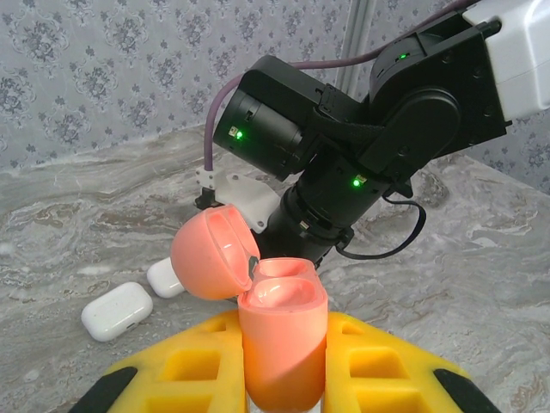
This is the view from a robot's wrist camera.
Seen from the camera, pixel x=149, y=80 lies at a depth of 22.5 inches.
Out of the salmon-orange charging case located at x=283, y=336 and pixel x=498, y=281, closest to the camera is the salmon-orange charging case located at x=283, y=336.
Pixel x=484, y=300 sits 15.4 inches from the camera.
